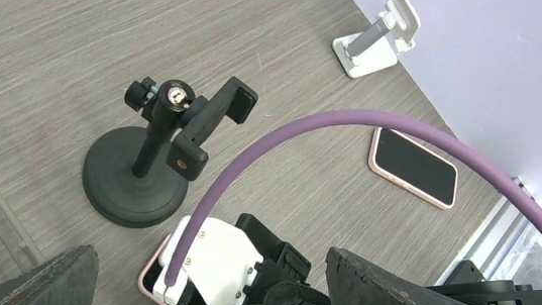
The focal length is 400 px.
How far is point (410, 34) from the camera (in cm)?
50.9
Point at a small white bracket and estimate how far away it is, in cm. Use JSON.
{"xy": [365, 53], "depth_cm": 58.6}
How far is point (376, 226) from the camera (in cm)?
52.8
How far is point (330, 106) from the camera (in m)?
0.56
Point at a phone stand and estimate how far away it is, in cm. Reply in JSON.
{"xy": [136, 173], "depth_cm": 40.1}
